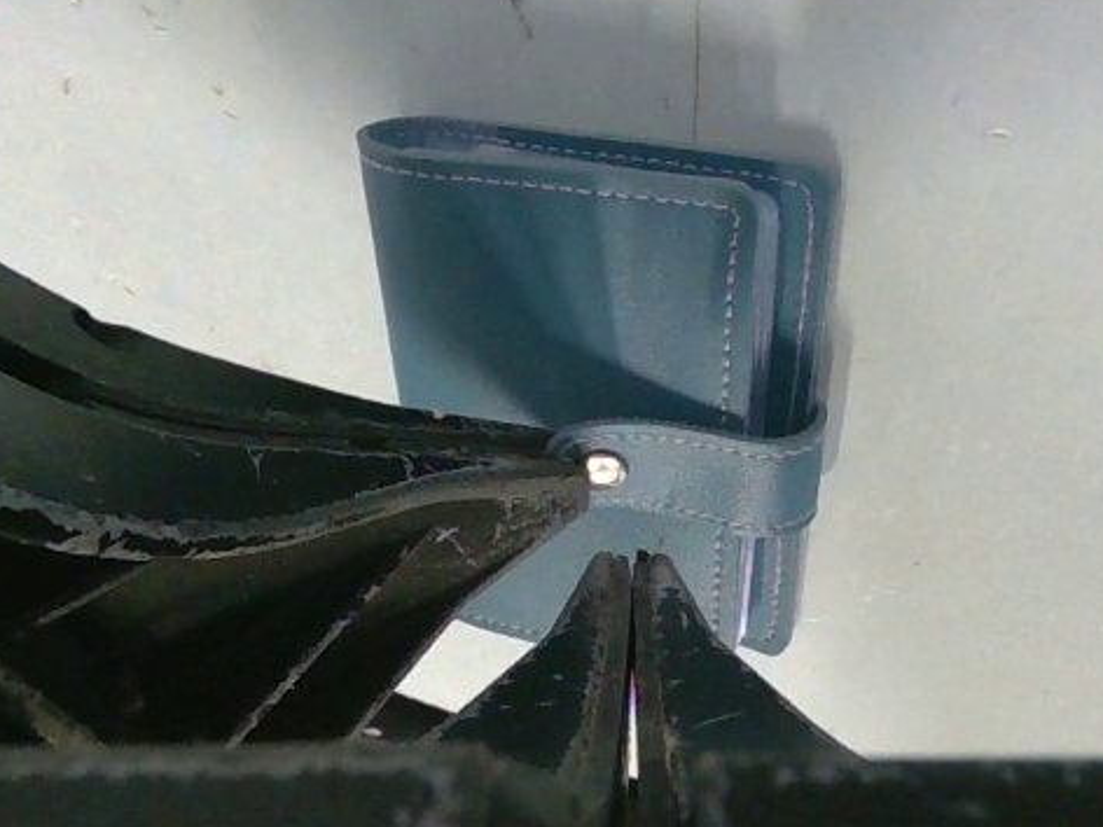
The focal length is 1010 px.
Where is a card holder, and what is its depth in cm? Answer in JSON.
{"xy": [571, 290], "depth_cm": 16.3}
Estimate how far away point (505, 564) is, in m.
0.168
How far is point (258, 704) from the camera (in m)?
0.132
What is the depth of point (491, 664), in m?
0.256
